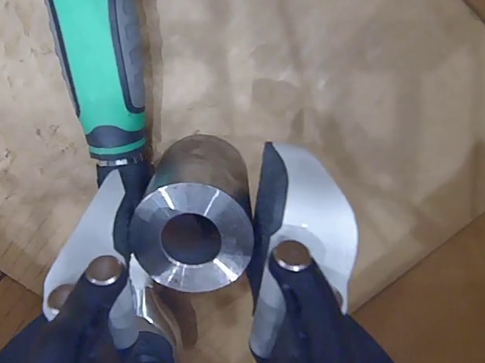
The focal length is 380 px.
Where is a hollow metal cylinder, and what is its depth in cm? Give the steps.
Pixel: (191, 226)
Opposite edges: (134, 213), (250, 213)
Size in pixels = 250 - 134 = 116 px
Actual size ≈ 3.3 cm
Depth = focal length * actual size / size in pixels = 380 * 3.3 / 116 = 10.8 cm
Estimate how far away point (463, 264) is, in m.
0.151
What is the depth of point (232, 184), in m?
0.113
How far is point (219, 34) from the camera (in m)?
0.144
